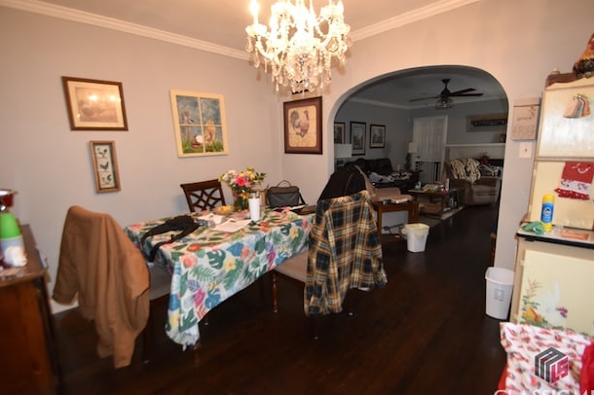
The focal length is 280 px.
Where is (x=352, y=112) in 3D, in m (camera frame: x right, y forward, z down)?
(1.30, 6.52, -2.00)

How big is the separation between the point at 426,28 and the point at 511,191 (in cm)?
159

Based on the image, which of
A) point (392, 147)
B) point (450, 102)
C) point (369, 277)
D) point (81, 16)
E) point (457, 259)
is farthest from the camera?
point (392, 147)

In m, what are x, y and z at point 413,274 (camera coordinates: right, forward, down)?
(1.20, 2.83, 0.80)

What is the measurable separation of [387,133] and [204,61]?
5.69 m

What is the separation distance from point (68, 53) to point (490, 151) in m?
8.14

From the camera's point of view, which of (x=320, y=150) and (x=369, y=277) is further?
(x=320, y=150)

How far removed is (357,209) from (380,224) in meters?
1.96

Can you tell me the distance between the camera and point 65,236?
5.68 feet

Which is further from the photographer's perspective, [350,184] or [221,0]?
[350,184]

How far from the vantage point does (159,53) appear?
9.18 ft

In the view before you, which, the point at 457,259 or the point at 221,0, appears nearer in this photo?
the point at 221,0

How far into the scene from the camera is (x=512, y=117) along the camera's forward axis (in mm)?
2099

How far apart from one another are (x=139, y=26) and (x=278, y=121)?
1820mm

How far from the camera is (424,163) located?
8008 mm

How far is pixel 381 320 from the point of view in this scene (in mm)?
2124

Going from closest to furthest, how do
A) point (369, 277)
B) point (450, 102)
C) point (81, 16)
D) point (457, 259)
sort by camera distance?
point (369, 277), point (81, 16), point (457, 259), point (450, 102)

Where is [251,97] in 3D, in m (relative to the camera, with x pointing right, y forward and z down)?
(-0.58, 3.59, -1.28)

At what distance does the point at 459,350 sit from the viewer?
1784mm

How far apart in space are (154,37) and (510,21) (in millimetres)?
3070

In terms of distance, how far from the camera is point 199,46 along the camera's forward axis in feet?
9.99

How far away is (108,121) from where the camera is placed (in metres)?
2.55

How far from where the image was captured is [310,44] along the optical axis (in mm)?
1680
